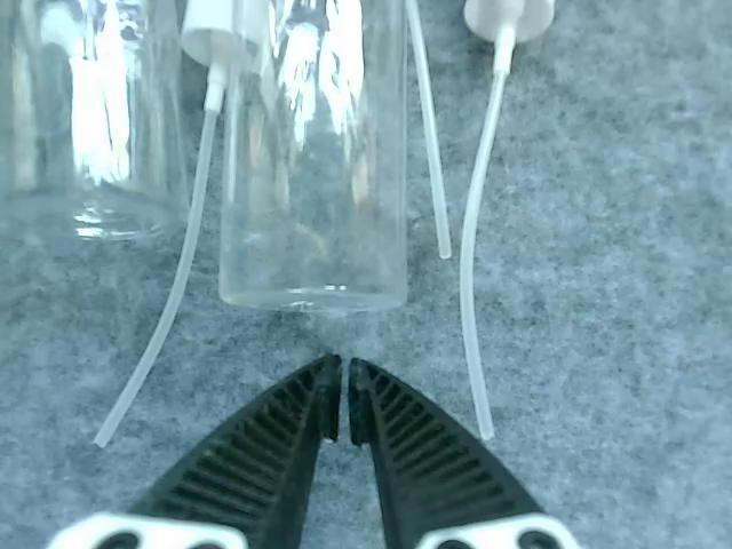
Quick sanity check: the surface at (573, 277) more than 200 mm out from the camera? -> No.
How far is the surface at (187, 112) from where the picture was taken? I need it in mm. Digits only. -> 149
I'd like the distance from the camera to the surface at (286, 515). I need it in mm. Digits only. -> 84
How far does the camera sit from the surface at (405, 328)? I need it in mm. Digits only. -> 135
How far off is the surface at (713, 307) from whoever took this picture? I need it in mm. Digits only. -> 130
